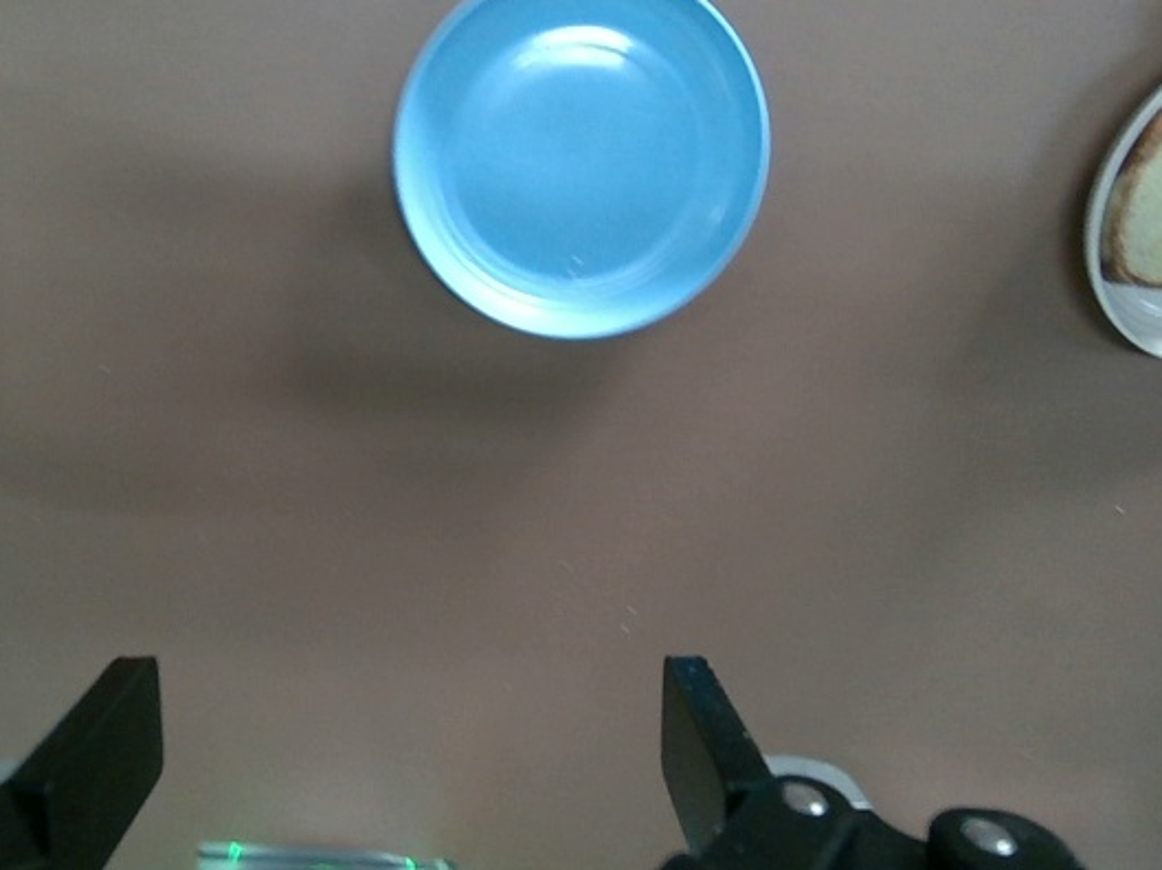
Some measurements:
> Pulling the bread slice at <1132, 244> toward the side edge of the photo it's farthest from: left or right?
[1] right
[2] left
2
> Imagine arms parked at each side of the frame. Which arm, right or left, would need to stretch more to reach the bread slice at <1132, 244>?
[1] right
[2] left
2
